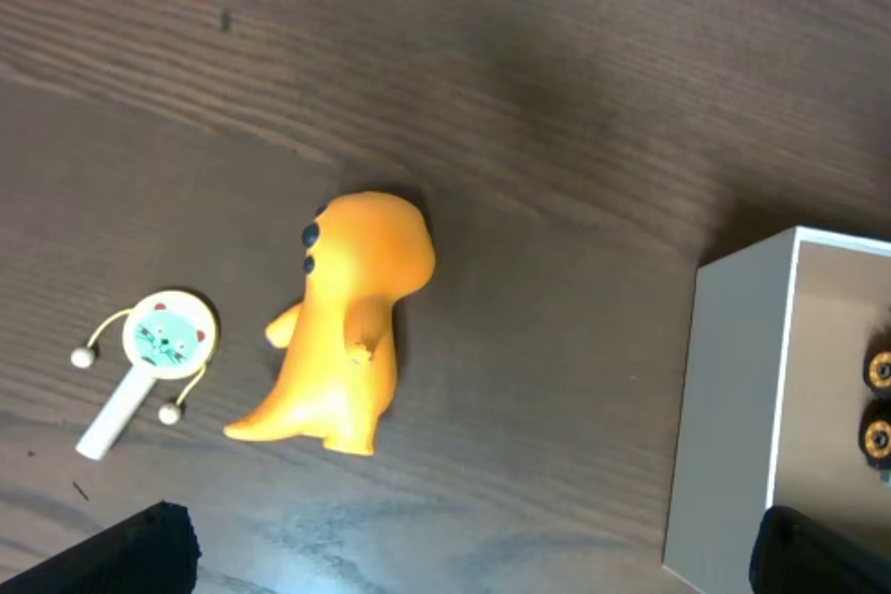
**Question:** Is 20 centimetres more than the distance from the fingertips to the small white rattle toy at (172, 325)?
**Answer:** No.

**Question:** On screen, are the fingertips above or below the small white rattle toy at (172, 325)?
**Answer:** Below.

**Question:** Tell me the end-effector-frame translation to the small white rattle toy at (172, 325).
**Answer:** Left 16.8 centimetres, down 7.4 centimetres, forward 23.1 centimetres.

